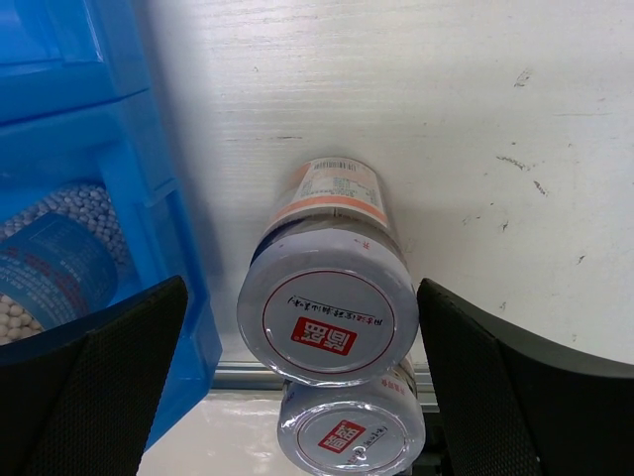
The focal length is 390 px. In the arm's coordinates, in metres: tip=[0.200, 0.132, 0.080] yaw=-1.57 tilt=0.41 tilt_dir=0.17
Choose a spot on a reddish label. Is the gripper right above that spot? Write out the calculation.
Reddish label: pixel (318, 334)
Spot straight below the gripper: (300, 287)
Gap right in the image ≈ 0.008 m
Gap up in the image ≈ -0.004 m
Image right, in the arm's axes = (cos(yaw), sin(yaw)) = (cos(-1.57), sin(-1.57)) = (0.001, -1.000)
Image up, in the arm's axes = (-sin(yaw), cos(yaw)) = (1.000, 0.001)
Move = gap right × image right + gap up × image up = 0.008 × (0.001, -1.000) + (-0.004) × (1.000, 0.001) = (-0.004, -0.008) m
Target = tip + move = (0.200, 0.132) + (-0.004, -0.008) = (0.196, 0.124) m
Distance to move = √((-0.004)² + (-0.008)²) = 0.009 m
Lined up (within 0.02 m)? 0.009 < 0.02, so yes
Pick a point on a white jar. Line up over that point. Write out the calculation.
White jar: pixel (329, 307)
Spot straight below the gripper: (300, 287)
Gap right in the image ≈ 0.012 m
Gap up in the image ≈ 0.008 m, after correcting for the viewing angle (in raw pixels, the point is below the landing spot)
Image right, in the arm's axes = (cos(yaw), sin(yaw)) = (cos(-1.57), sin(-1.57)) = (0.001, -1.000)
Image up, in the arm's axes = (-sin(yaw), cos(yaw)) = (1.000, 0.001)
Move = gap right × image right + gap up × image up = 0.012 × (0.001, -1.000) + 0.008 × (1.000, 0.001) = (0.008, -0.012) m
Target = tip + move = (0.200, 0.132) + (0.008, -0.012) = (0.208, 0.120) m
Distance to move = √(0.008² + (-0.012)²) = 0.014 m
Lined up already (within 0.02 m)? 0.014 < 0.02, so yes
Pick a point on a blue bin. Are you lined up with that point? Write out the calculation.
Blue bin: pixel (102, 136)
Spot straight below the gripper: (300, 287)
Gap right in the image ≈ -0.070 m
Gap up in the image ≈ 0.054 m
Image right, in the arm's axes = (cos(yaw), sin(yaw)) = (cos(-1.57), sin(-1.57)) = (0.001, -1.000)
Image up, in the arm's axes = (-sin(yaw), cos(yaw)) = (1.000, 0.001)
Move = gap right × image right + gap up × image up = -0.070 × (0.001, -1.000) + 0.054 × (1.000, 0.001) = (0.054, 0.070) m
Target = tip + move = (0.200, 0.132) + (0.054, 0.070) = (0.254, 0.202) m
Distance to move = √(0.054² + 0.070²) = 0.088 m
Lined up (within 0.02 m)? 0.088 ≥ 0.02, so no
